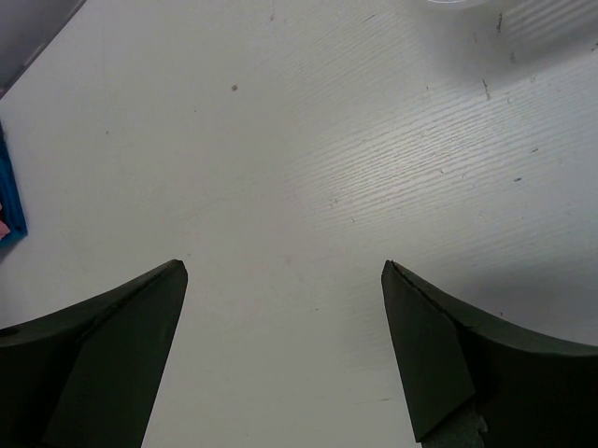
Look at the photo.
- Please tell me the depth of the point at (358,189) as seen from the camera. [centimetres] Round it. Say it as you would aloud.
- thirty-one centimetres
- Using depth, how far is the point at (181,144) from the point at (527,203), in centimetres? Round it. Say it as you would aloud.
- thirty-four centimetres
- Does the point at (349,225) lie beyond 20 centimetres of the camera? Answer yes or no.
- yes
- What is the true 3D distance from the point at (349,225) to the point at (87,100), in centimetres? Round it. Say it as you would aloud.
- forty centimetres
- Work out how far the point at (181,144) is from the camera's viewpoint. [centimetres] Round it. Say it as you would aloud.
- forty-one centimetres
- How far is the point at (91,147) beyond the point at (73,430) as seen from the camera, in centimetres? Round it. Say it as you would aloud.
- forty-one centimetres
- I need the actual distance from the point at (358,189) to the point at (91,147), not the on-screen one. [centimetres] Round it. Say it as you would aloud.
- thirty-eight centimetres
